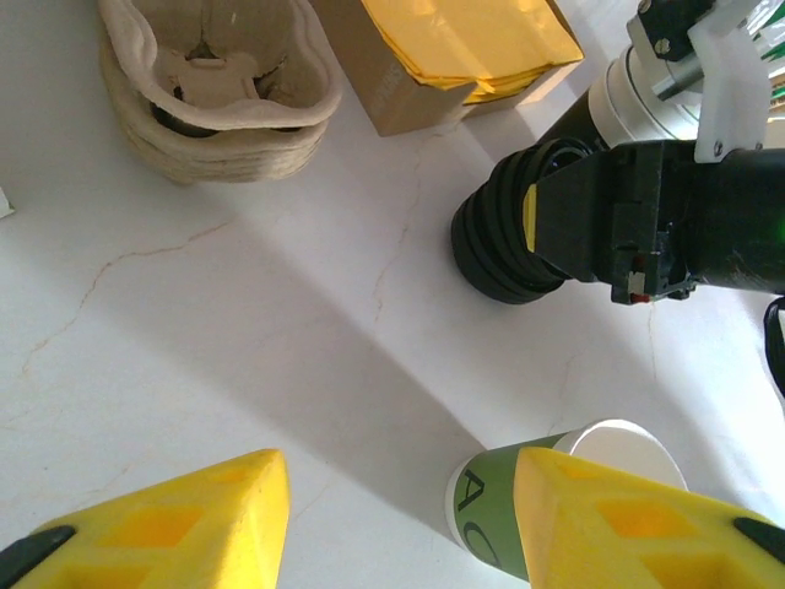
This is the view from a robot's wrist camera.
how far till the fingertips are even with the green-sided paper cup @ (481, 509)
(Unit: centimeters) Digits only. 11.2
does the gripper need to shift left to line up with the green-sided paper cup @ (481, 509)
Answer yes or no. No
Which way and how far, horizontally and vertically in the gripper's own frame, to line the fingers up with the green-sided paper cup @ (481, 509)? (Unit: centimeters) right: 4.5 and down: 14.2
